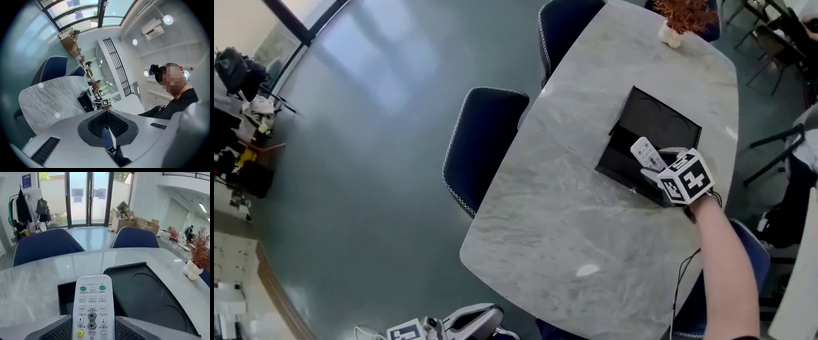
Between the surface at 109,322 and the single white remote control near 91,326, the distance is 0.02 meters.
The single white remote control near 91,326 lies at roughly 0.08 meters from the camera.
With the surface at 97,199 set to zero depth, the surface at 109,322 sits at -3.06 meters.
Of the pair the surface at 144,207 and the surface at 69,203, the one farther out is the surface at 144,207.
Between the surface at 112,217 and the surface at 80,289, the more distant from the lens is the surface at 112,217.
